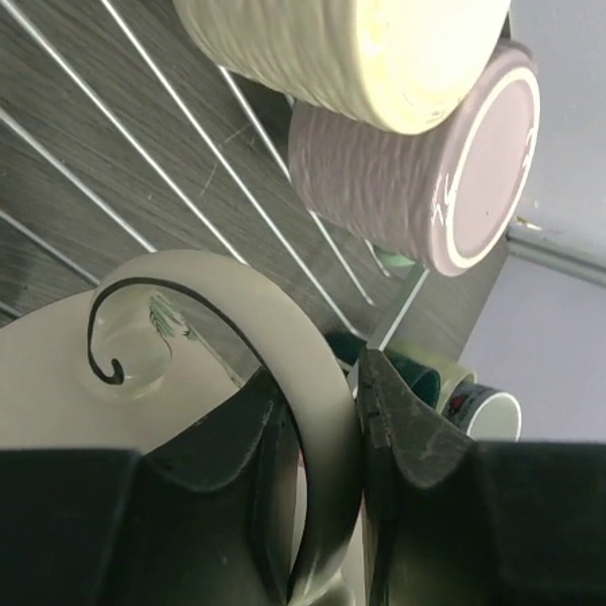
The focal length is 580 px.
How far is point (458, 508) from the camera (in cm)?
4.2
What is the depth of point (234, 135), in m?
0.301
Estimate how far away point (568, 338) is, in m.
0.770
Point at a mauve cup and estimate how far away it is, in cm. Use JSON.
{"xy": [420, 191], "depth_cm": 23.0}
